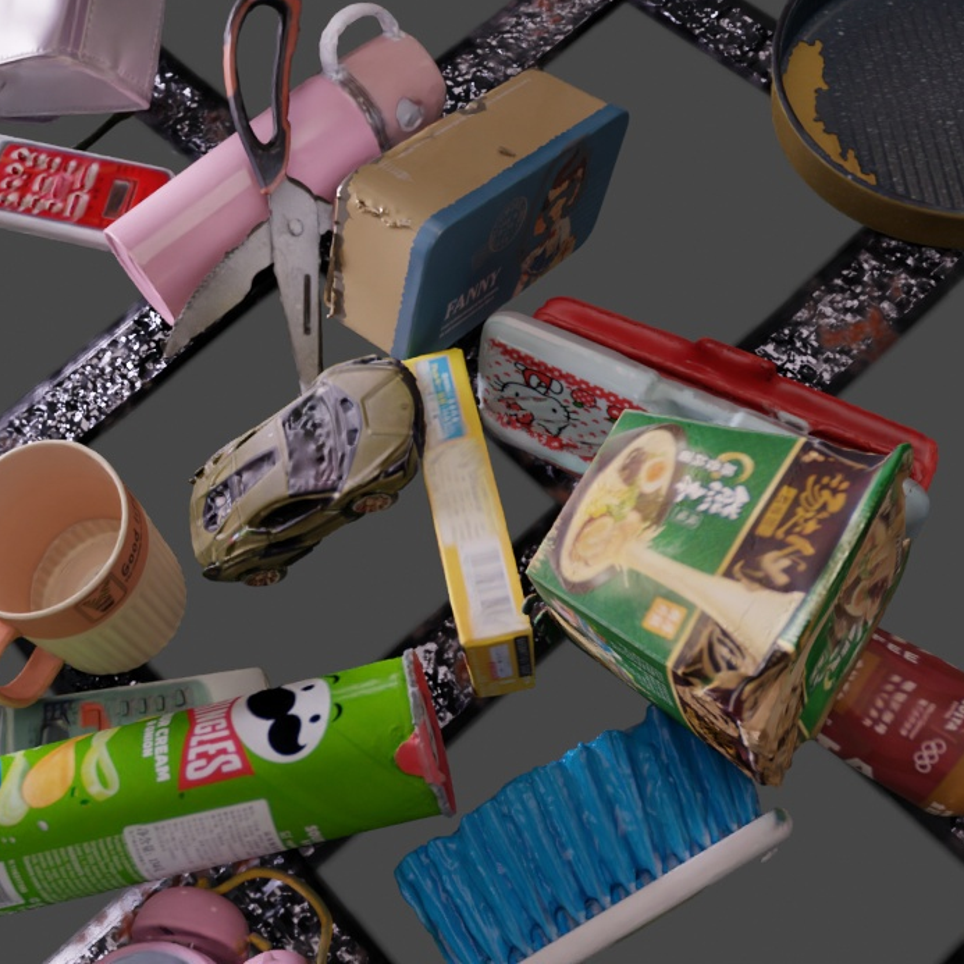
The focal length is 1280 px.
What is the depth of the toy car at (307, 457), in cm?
59.9
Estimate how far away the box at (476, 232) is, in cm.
61.8
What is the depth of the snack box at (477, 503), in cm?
58.3
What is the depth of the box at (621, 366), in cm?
57.7
